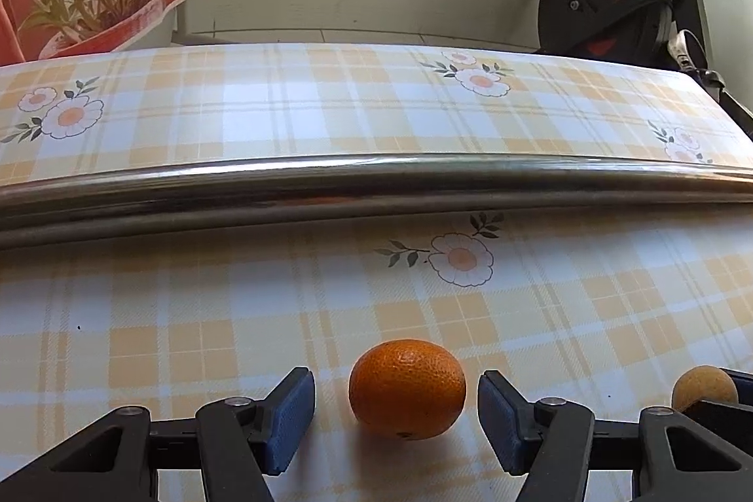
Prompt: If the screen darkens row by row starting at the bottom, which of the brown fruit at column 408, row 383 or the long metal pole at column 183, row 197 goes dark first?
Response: The brown fruit.

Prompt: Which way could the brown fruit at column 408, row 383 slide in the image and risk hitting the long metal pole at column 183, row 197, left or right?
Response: Left.

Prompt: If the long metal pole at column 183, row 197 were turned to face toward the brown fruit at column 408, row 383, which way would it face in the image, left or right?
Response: Right.

